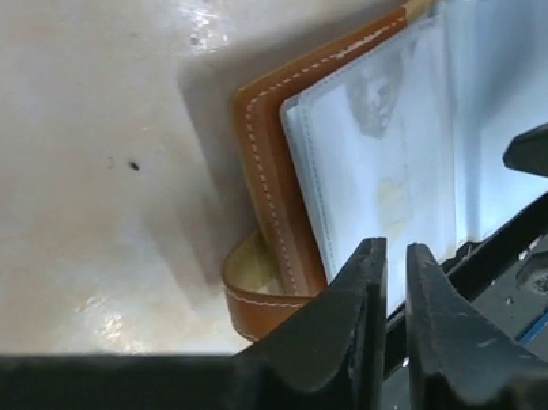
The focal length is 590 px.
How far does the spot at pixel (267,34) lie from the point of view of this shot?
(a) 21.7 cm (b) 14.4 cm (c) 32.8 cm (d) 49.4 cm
b
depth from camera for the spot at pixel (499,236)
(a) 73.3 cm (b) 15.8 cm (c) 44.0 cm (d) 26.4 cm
d
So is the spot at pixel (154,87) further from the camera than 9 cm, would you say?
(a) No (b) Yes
b
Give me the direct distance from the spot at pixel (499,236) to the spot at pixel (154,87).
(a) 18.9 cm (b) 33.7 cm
a
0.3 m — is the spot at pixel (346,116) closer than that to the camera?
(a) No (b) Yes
b
